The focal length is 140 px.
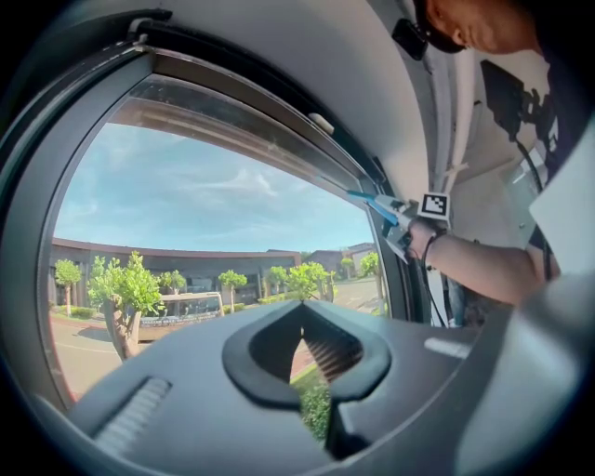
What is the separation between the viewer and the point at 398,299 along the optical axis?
0.443m

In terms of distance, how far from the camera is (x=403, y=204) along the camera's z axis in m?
0.284

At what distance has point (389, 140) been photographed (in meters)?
0.454

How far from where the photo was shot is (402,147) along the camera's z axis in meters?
0.482

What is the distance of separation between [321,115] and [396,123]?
0.365 m

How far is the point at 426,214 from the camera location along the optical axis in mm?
233

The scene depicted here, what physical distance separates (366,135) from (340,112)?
0.153 m

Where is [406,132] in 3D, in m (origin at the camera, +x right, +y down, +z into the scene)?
(0.440, -0.410, 0.405)

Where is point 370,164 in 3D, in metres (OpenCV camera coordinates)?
(0.248, -0.238, 0.418)

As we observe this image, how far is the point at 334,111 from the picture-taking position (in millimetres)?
343

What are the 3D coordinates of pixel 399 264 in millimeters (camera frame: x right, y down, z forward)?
(391, 118, 465)

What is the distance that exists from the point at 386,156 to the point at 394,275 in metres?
0.530

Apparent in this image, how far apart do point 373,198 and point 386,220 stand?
71 millimetres

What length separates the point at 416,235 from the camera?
0.802 feet

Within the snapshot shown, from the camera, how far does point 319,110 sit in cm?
24.4

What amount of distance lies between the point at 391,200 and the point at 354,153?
172mm

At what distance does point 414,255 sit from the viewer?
24.9cm
